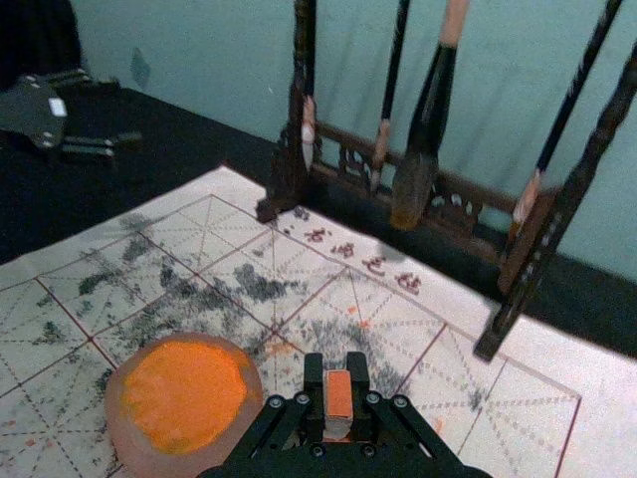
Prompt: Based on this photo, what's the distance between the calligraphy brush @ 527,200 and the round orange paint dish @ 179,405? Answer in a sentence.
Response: A straight line from the calligraphy brush @ 527,200 to the round orange paint dish @ 179,405 would be 10.1 in long.

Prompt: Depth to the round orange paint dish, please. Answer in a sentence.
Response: Looking through the camera, the round orange paint dish is about 9.4 in away.

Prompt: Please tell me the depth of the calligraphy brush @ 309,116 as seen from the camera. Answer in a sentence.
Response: The z-distance from the camera to the calligraphy brush @ 309,116 is 14.1 in.

